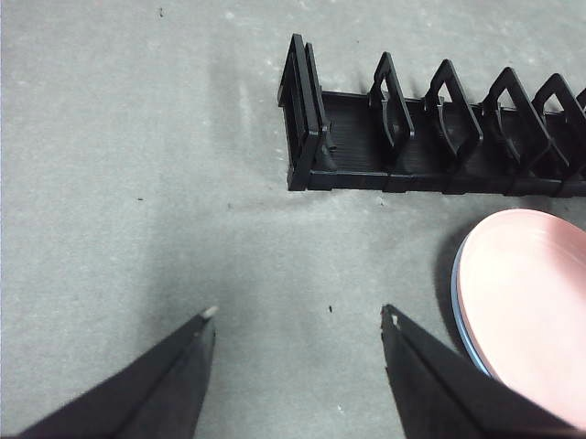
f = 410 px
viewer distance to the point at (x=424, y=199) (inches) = 16.3
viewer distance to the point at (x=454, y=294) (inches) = 13.7
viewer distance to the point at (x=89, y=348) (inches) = 11.1
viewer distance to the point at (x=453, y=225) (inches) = 16.0
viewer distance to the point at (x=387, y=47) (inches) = 20.9
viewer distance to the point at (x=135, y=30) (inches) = 17.6
